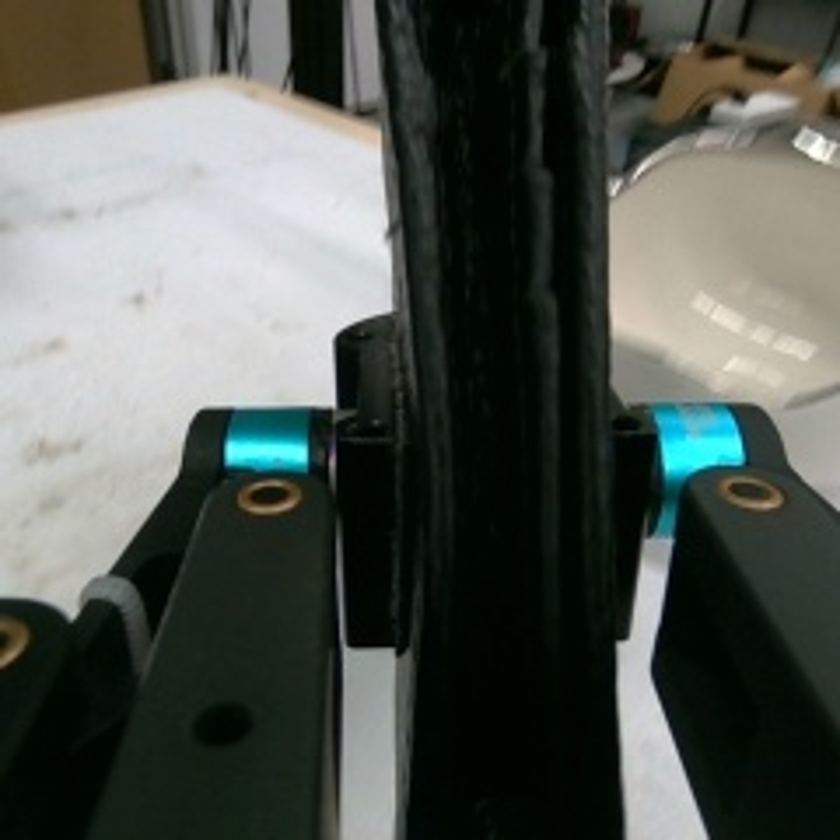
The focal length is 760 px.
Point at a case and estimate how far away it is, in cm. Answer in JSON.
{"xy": [498, 211], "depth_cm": 7.0}
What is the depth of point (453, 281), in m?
0.07
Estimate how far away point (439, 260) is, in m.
0.07
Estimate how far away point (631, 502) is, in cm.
8.7
